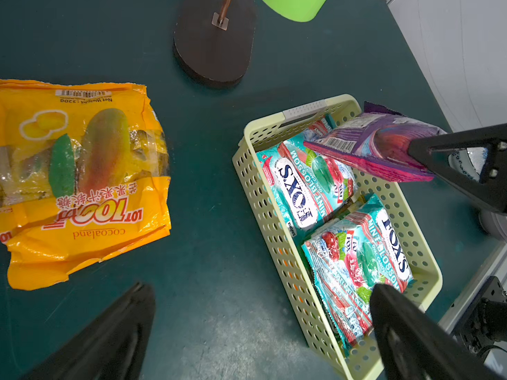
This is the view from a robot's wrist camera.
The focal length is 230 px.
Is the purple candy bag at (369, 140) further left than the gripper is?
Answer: Nope
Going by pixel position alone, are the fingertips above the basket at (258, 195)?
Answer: Nope
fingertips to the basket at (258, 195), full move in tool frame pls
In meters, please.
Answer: 0.005 metres to the left, 0.076 metres down and 0.184 metres forward
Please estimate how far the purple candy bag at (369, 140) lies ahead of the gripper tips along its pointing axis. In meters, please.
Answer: Approx. 0.171 metres
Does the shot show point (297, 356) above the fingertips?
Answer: Nope
